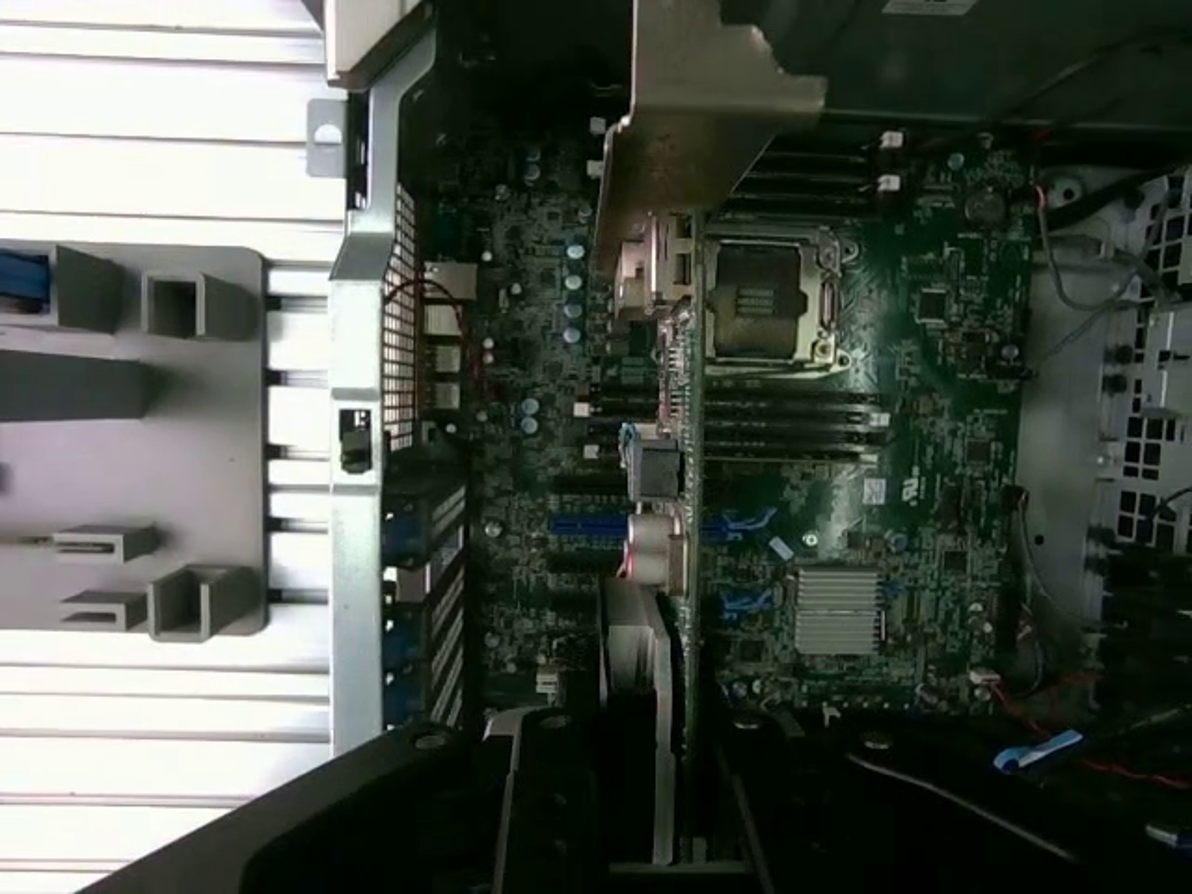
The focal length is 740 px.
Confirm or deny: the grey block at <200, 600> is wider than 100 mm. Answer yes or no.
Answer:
No.
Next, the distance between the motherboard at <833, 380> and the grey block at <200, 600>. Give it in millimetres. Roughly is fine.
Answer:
348 mm.
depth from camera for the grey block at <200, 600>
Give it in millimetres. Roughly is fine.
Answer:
379 mm.
